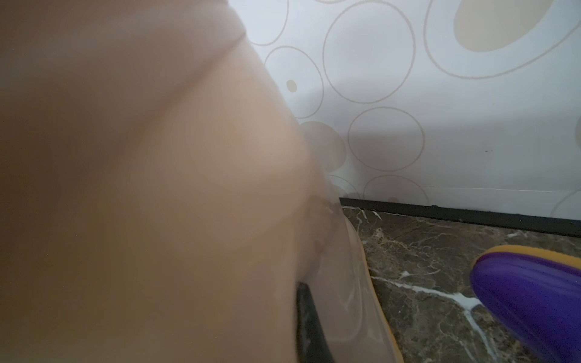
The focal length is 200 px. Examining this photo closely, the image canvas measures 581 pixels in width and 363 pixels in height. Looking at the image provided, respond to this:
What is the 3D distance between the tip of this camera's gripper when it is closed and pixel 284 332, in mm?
53

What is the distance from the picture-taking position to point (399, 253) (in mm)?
274

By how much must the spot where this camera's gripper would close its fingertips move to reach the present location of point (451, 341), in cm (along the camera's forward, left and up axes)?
(10.1, -15.6, -9.5)

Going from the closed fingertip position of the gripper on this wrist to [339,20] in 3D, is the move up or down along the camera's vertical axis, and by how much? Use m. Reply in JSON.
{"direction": "up", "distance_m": 0.216}

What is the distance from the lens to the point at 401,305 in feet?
0.766

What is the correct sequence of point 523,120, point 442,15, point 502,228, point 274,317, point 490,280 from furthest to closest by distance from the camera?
point 502,228 > point 523,120 > point 442,15 > point 490,280 > point 274,317

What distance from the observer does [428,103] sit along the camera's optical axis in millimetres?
238

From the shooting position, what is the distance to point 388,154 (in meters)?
0.309

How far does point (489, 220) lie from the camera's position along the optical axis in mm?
266

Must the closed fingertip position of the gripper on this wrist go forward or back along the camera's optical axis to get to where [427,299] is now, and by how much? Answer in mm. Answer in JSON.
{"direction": "forward", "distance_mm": 132}

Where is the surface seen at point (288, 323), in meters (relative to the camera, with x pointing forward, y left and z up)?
(0.135, 0.001, -0.089)

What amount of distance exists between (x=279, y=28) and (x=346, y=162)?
0.216 metres

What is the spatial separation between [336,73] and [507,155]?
0.217 m

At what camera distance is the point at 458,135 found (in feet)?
0.798

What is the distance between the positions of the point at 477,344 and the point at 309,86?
327 millimetres

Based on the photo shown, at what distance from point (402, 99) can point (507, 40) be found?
91 mm

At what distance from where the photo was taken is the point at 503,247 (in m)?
0.163

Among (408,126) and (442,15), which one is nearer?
(442,15)

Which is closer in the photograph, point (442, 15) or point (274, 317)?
point (274, 317)

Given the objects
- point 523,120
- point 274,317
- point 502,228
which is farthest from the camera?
point 502,228

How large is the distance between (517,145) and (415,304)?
7.74 inches

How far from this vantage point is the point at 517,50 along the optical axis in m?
0.176

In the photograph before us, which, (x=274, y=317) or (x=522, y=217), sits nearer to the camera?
(x=274, y=317)

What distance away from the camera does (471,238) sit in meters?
0.248

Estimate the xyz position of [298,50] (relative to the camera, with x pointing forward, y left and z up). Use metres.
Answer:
(0.271, -0.012, 0.162)

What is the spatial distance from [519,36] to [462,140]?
0.333 ft

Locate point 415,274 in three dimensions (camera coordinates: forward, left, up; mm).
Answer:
(249, -155, -108)
